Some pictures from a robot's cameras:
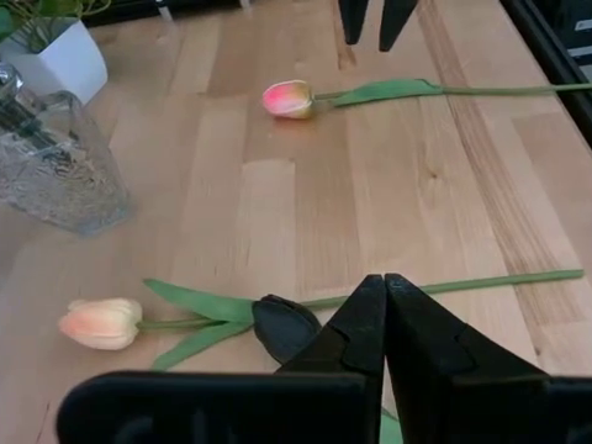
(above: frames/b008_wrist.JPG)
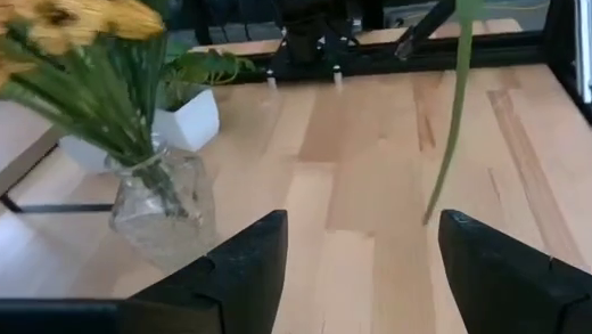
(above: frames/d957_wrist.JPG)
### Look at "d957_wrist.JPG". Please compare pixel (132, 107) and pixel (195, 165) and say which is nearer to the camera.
Closer: pixel (132, 107)

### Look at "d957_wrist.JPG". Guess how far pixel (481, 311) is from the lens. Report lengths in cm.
Pixel (481, 311) sits about 8.0 cm away.

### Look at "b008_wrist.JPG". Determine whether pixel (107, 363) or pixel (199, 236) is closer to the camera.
That's pixel (107, 363).

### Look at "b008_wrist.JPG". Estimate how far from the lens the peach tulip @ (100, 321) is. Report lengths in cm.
Looks like 26.4 cm.

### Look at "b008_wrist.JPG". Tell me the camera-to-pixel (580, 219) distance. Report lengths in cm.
Pixel (580, 219) sits about 26.2 cm away.

